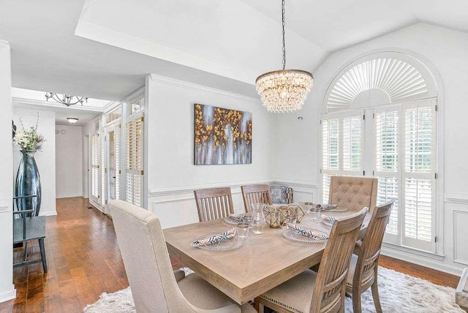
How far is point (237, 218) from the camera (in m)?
2.260
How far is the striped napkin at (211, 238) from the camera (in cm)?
163.8
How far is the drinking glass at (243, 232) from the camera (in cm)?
172.6
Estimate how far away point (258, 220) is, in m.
1.951
